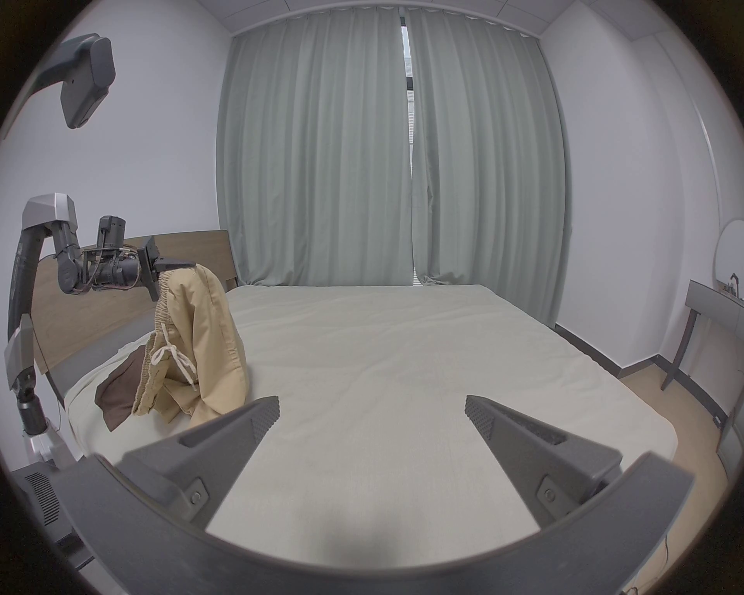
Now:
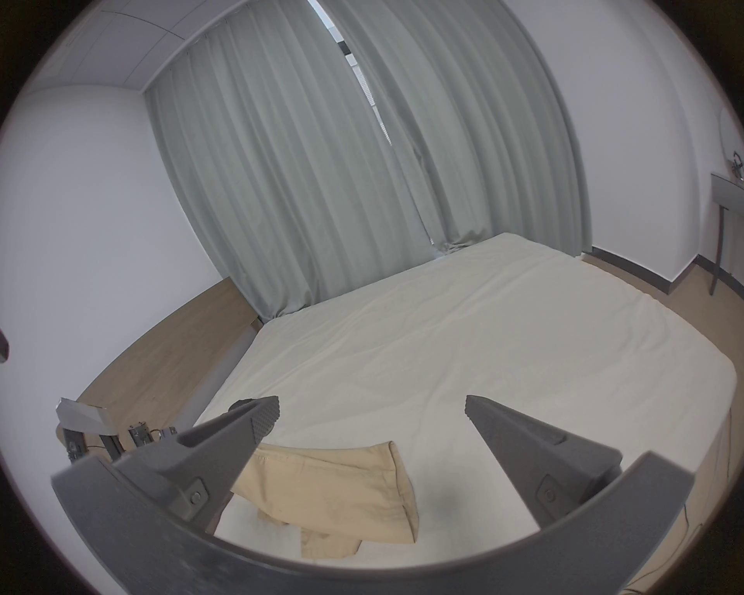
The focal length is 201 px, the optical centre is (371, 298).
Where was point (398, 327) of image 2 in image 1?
[359, 319]
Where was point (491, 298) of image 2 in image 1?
[446, 322]
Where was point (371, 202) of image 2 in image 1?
[376, 217]
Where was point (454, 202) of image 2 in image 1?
[445, 243]
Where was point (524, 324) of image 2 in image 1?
[466, 344]
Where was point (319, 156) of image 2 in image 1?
[350, 162]
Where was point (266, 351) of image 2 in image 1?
[232, 305]
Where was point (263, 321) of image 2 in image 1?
[238, 283]
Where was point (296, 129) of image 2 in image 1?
[341, 133]
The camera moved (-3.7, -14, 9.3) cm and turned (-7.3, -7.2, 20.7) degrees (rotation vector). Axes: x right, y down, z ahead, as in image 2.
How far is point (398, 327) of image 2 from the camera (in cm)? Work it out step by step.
Match in image 1: (359, 319)
Lens distortion: small
Corrected for the turn = (359, 319) rotated by (7.3, 7.2, -20.7) degrees = (387, 292)
Parallax in y = 292 − 327 = -35 px
Pixels from centre = 292 − 298 = -6 px
Depth = (focal length × move down − pixels from centre × move ahead) / parallax = (201 × (-14) − (-6) × 9.3) / (-35) = (-2814 − (-55.8)) / (-35) = -2758.2 / (-35) = 78.8 cm
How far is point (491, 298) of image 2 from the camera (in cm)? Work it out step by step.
Match in image 1: (446, 322)
Lens distortion: too large to triangulate
Depth ≈ 69.8 cm
